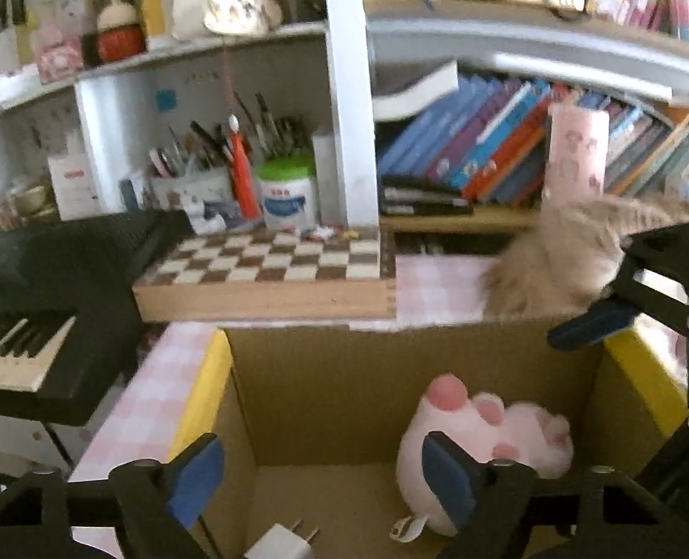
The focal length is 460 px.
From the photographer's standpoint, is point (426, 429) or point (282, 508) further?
point (282, 508)

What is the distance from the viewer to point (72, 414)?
0.361 meters

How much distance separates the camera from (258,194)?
657 millimetres

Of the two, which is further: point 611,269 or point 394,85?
point 394,85

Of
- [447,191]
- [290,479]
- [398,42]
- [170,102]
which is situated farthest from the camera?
[170,102]

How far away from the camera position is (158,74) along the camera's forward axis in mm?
763

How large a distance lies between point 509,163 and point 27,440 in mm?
1265

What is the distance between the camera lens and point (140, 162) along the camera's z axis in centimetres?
73.5

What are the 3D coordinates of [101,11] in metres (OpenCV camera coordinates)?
(-0.343, -0.404, 0.512)

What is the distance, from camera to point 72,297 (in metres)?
0.478

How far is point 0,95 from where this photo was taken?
579 millimetres

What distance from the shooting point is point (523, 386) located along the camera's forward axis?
25.1 cm

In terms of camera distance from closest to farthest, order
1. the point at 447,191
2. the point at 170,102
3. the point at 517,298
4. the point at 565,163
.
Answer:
1. the point at 517,298
2. the point at 565,163
3. the point at 447,191
4. the point at 170,102

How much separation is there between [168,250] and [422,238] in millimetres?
337

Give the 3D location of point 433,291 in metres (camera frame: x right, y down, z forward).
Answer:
(0.098, 0.012, 0.499)

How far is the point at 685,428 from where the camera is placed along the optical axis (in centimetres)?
11.9

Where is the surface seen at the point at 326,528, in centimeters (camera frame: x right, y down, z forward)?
(-1.0, 14.9, 24.4)

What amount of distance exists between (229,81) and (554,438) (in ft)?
2.537

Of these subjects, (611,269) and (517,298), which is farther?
(517,298)

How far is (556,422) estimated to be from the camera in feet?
0.774

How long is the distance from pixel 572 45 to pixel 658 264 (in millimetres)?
580

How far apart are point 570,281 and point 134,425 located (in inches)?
16.04

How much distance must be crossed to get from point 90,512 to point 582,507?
98 millimetres
